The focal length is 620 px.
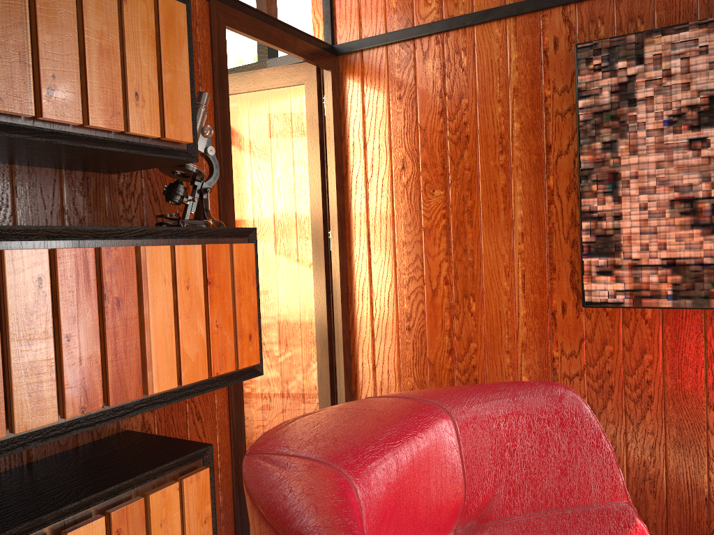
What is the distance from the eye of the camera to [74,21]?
1146mm

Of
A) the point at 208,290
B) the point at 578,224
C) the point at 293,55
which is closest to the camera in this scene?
the point at 208,290

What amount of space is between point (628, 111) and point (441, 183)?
2.27 feet

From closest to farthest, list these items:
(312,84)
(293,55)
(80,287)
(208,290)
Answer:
1. (80,287)
2. (208,290)
3. (293,55)
4. (312,84)

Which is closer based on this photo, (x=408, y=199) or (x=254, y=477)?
(x=254, y=477)

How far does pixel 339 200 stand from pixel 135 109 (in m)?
1.33

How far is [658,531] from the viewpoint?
2.03 metres

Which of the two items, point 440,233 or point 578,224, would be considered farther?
point 440,233

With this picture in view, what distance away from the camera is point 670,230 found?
1.90m

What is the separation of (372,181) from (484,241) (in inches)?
20.8

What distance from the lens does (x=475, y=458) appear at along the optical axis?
0.75m

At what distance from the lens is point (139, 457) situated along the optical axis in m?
1.39

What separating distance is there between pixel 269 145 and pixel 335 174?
339 millimetres

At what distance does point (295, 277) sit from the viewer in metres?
2.62

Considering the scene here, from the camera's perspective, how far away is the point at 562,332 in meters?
2.15

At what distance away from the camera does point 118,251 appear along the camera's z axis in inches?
48.1

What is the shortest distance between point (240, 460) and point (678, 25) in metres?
1.92

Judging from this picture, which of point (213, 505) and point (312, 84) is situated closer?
point (213, 505)

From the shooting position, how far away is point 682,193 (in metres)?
1.88

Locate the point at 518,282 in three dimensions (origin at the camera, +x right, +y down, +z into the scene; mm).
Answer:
(580, 54, 2220)

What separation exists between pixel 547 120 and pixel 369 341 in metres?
1.09

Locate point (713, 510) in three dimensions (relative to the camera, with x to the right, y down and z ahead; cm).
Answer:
(112, 77, 195)

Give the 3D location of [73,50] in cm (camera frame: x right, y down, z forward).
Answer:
(-52, -40, 114)
